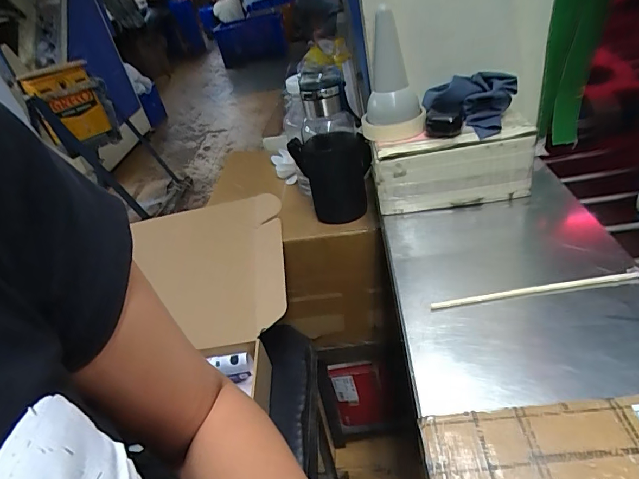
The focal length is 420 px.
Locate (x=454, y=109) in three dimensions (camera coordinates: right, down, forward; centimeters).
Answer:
(17.3, -16.7, 53.8)

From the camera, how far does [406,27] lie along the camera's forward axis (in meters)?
0.503

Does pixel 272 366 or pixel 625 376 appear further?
pixel 272 366

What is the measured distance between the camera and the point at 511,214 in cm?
54.5

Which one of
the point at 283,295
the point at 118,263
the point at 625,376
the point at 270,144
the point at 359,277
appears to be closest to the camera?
the point at 118,263

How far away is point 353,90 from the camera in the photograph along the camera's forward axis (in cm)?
115.1

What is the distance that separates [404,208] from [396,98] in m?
0.144

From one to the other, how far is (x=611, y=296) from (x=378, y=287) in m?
0.415

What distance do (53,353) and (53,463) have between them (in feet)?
0.137

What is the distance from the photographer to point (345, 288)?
773 millimetres

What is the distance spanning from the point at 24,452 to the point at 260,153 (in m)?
0.834

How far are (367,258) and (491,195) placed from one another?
0.254m

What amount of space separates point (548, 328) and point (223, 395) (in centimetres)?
28.8

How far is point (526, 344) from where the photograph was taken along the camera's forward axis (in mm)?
367

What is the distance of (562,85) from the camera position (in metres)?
0.618

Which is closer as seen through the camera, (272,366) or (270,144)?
(272,366)

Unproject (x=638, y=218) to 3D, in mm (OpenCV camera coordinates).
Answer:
(401, -26, 529)

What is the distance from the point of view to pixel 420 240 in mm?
585

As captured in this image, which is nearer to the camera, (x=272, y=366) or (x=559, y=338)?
(x=559, y=338)

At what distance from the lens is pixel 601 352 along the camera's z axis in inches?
13.64

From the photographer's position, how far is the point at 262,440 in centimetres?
27.0

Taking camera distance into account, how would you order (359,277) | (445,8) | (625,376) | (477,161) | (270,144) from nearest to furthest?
1. (625,376)
2. (445,8)
3. (477,161)
4. (359,277)
5. (270,144)

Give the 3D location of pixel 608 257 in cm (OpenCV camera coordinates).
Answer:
(35.2, 2.1, 51.3)
